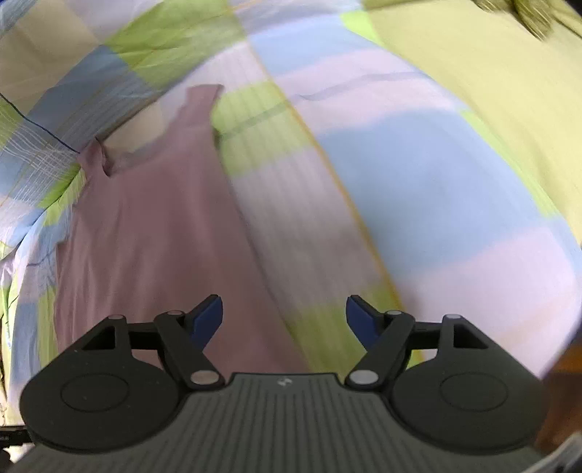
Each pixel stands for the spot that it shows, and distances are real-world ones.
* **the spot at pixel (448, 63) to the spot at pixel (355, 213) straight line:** 31 centimeters
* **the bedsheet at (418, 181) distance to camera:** 20 centimeters
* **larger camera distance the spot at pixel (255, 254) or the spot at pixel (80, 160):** The spot at pixel (80, 160)
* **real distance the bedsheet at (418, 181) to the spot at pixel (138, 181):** 32 centimeters
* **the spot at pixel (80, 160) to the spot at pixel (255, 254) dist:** 40 centimeters
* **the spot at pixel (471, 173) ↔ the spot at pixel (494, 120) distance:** 15 centimeters
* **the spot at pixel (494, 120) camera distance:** 24 centimeters
